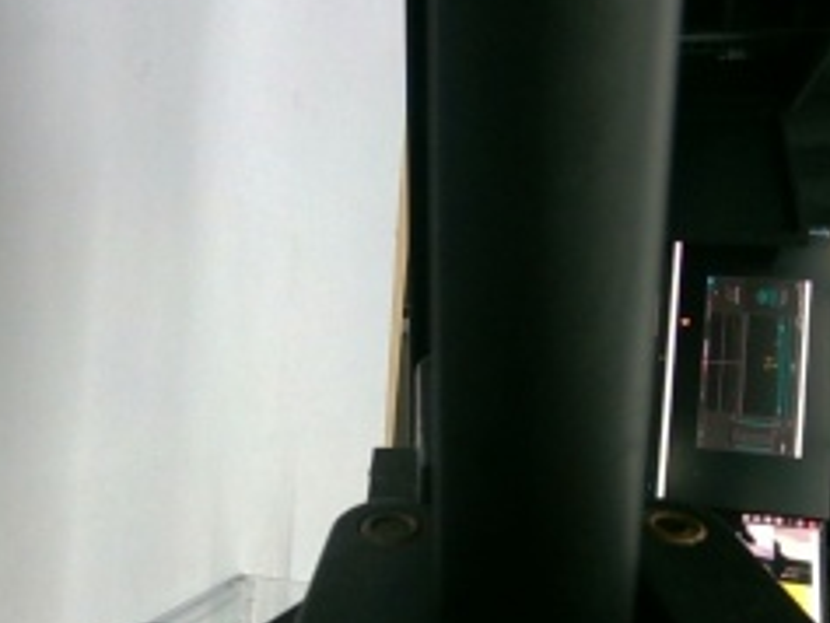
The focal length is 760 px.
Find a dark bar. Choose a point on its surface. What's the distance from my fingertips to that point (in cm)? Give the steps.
Where the fingertips would meet: pixel (486, 407), depth ≈ 11.2 cm
Dark bar: pixel (555, 19), depth ≈ 4.1 cm
Ahead = object depth − fingertip depth = 4.1 − 11.2 = -7.1 cm
Right of the fingertips ≈ -0.2 cm
Down from the fingertips ≈ -2.5 cm
Straight-line distance = √(ahead² + right² + down²) = √((-7.1)² + (-0.2)² + (-2.5)²) = 7.5 cm
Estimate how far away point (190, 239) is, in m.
0.230
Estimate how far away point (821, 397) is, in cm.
153.9
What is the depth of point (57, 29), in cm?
17.1
